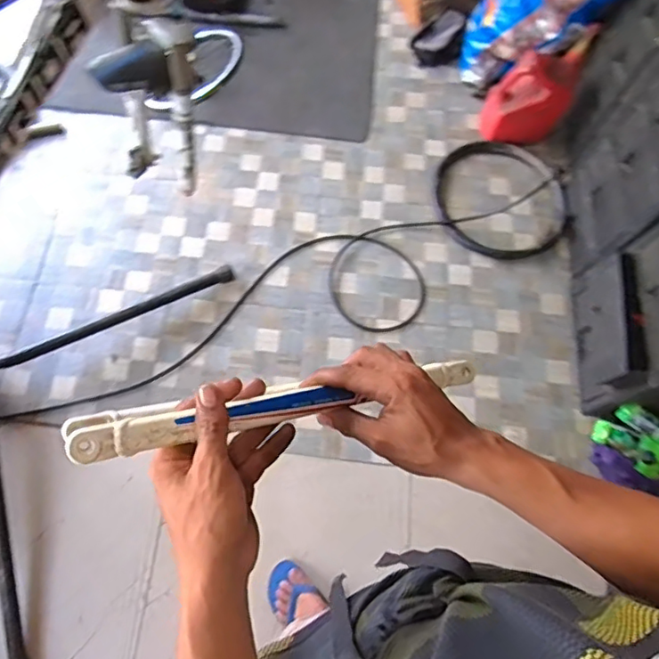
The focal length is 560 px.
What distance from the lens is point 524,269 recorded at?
5.475 feet

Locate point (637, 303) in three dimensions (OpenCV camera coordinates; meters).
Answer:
(0.702, -0.065, 1.351)

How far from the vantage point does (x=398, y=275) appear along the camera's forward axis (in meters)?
1.651

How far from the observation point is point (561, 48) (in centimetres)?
178.6

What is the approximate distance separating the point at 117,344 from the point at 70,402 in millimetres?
190

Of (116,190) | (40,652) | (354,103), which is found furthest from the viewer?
(354,103)

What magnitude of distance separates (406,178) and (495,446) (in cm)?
142.0

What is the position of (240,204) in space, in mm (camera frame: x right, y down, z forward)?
(-277, -388, 1698)

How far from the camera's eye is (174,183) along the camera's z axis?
169.2 centimetres

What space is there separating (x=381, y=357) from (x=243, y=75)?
1.591 meters

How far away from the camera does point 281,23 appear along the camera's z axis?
76.11 inches

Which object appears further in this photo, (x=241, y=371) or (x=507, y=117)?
(x=507, y=117)

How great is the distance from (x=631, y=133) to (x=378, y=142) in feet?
2.345

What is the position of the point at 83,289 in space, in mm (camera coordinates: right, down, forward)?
(-698, -114, 1541)

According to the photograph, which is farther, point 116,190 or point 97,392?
point 116,190

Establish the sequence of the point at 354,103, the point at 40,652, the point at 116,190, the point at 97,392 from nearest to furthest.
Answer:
the point at 40,652, the point at 97,392, the point at 116,190, the point at 354,103

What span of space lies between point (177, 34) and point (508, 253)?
1135 mm

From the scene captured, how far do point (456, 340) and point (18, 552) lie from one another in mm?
1196

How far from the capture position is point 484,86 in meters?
1.914

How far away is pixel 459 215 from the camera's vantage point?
1722mm

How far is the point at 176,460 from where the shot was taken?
0.407 m

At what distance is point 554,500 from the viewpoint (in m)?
0.452

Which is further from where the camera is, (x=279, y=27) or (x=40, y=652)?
(x=279, y=27)
